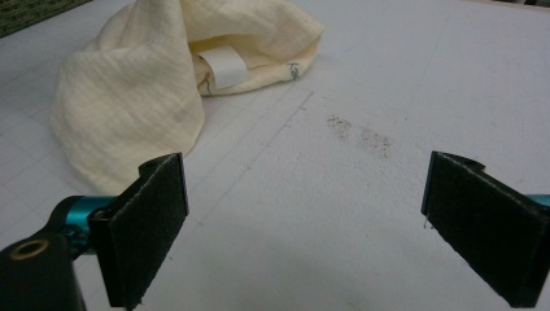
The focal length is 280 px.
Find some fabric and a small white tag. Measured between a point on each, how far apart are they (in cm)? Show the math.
Fabric: at (134, 80), depth ≈ 19.1 cm
Small white tag: at (222, 57), depth ≈ 23.0 cm
Gap across the image ≈ 6.0 cm
Depth gap = 23.0 - 19.1 = 3.9 cm
Total distance = √(gap across the image² + depth gap²) = √(6.0² + 3.9²) = 7.2 cm
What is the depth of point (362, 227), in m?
0.15
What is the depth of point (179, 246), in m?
0.15
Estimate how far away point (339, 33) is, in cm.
30.9
